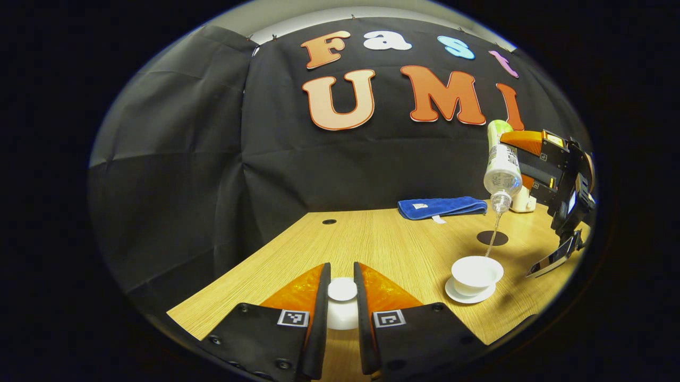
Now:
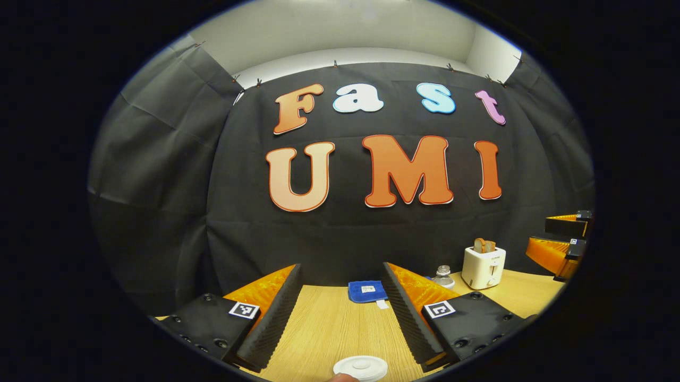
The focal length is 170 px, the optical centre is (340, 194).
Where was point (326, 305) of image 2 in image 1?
[386, 225]
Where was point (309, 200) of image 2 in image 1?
[356, 116]
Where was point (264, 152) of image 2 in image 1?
[299, 84]
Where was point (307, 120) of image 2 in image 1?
[340, 55]
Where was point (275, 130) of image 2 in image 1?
[308, 66]
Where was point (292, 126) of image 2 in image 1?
[326, 61]
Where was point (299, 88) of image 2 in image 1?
[324, 35]
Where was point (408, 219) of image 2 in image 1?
[449, 135]
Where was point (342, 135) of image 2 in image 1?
[379, 64]
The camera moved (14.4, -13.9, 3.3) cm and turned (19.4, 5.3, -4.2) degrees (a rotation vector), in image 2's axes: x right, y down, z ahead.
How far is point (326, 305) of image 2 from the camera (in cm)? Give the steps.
In image 1: (386, 225)
Lens distortion: too large to triangulate
Estimated depth ≈ 49.6 cm
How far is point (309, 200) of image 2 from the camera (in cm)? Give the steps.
In image 1: (356, 116)
Lens distortion: too large to triangulate
Estimated depth ≈ 68.5 cm
